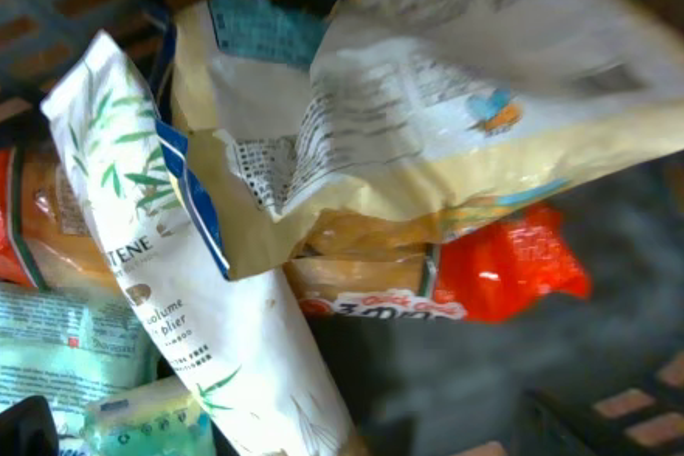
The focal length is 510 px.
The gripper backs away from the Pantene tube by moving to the right.
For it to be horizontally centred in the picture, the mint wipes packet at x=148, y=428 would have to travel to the right.
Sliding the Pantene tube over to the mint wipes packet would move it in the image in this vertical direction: down.
